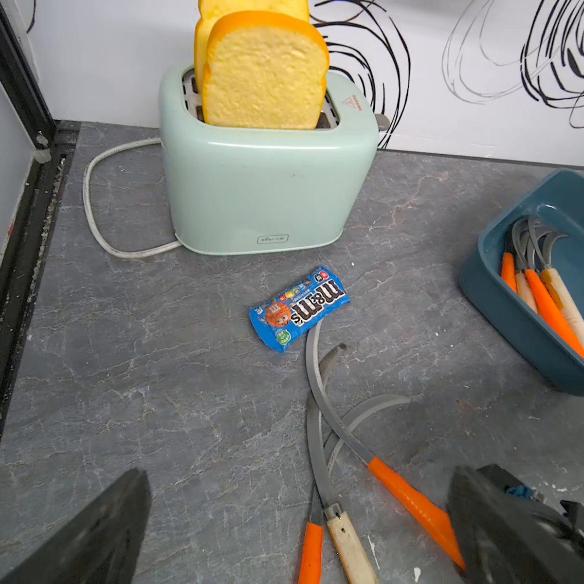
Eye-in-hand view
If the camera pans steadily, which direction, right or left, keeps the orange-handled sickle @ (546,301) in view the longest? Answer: right
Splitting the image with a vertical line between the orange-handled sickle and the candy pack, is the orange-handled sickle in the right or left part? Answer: right
